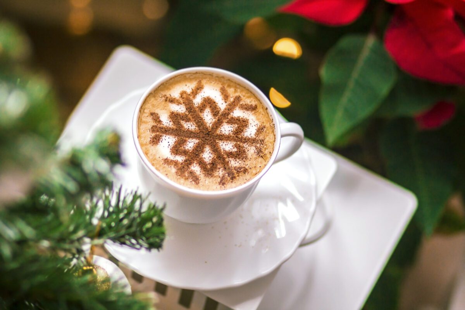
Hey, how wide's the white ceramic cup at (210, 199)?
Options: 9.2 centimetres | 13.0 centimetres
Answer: 9.2 centimetres
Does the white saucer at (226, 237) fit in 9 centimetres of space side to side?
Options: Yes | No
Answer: No
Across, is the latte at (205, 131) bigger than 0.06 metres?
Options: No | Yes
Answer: Yes
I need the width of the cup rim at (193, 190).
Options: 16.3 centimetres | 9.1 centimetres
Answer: 9.1 centimetres
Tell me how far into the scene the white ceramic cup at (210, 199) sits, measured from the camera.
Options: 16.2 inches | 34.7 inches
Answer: 16.2 inches
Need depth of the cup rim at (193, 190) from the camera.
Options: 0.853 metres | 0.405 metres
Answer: 0.405 metres
